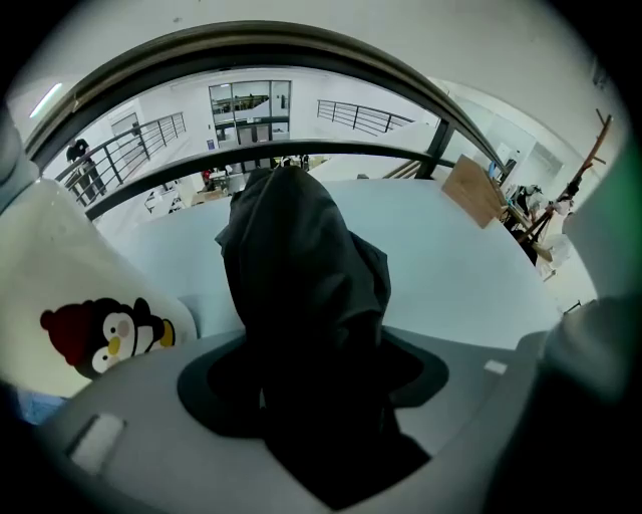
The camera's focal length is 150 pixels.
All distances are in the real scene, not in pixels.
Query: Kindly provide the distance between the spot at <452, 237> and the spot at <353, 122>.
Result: approx 634.5cm
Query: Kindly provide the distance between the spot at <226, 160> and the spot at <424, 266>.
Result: approx 39.1cm
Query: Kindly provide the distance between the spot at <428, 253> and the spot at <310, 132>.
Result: approx 901.2cm
